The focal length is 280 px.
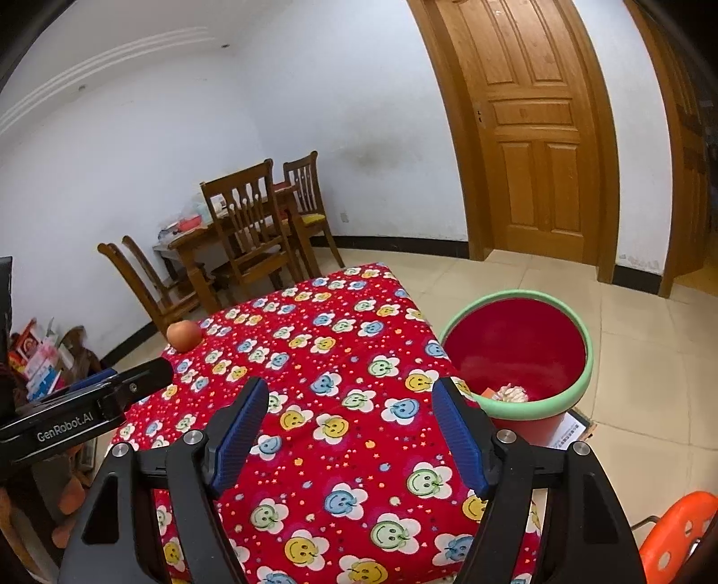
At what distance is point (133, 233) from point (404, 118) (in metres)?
2.353

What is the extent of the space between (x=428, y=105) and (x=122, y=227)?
8.401ft

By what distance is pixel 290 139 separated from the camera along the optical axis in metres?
2.195

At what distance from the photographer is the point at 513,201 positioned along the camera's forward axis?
1.469 m

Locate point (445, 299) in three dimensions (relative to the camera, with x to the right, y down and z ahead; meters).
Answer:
(0.498, -0.044, 1.436)

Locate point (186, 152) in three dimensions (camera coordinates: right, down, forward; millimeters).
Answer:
(-1593, -1487, 1996)

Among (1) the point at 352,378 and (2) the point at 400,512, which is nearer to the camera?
(2) the point at 400,512

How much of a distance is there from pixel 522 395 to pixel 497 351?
0.113 metres

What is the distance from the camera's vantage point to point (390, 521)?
0.170 m

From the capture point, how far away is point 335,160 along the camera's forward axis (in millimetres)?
2021

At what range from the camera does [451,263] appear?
1.755 metres

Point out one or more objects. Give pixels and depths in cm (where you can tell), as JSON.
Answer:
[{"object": "closed wooden door", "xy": [539, 135], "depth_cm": 110.4}, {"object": "red smiley cloth", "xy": [337, 404], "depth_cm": 29.8}, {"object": "apple", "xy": [184, 335], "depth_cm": 49.5}, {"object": "orange stool", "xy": [673, 535]}]

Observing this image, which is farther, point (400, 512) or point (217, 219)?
point (217, 219)

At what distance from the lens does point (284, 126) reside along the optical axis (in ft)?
7.028

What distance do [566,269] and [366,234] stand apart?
1.575 metres

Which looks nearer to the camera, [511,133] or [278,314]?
[278,314]

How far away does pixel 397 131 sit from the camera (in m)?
1.540

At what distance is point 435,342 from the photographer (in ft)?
1.133
